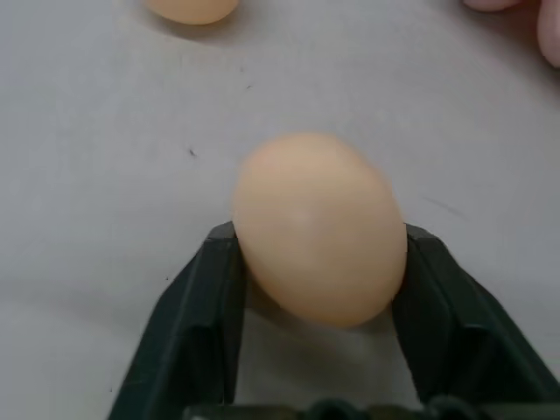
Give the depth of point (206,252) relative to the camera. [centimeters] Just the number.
8
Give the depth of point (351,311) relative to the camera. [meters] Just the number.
0.07
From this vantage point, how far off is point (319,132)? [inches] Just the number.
5
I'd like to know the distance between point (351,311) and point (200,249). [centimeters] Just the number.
4
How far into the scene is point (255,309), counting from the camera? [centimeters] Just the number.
8
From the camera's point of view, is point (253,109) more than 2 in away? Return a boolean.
True
